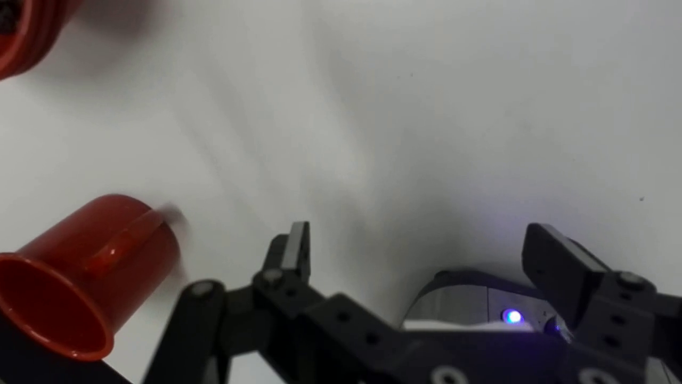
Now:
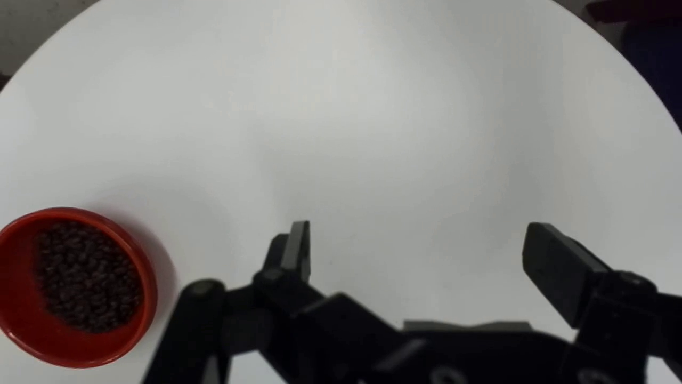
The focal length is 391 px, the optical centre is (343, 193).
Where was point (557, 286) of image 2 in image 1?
on the gripper
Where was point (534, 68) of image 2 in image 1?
out of view
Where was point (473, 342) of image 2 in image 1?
on the gripper
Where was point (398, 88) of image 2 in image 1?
out of view
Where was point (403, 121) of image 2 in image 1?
out of view
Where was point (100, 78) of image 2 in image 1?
out of view
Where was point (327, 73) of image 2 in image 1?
out of view
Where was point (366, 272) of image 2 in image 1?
out of view
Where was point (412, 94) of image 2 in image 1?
out of view
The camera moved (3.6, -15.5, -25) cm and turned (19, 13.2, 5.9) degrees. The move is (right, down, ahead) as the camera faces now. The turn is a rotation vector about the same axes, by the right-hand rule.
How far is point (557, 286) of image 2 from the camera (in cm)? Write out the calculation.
Match in image 1: it moves with the camera, so can't triangulate
Estimated depth: about 13.7 cm
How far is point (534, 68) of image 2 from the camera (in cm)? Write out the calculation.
Match in image 1: out of view, so can't triangulate
Estimated depth: about 38.7 cm
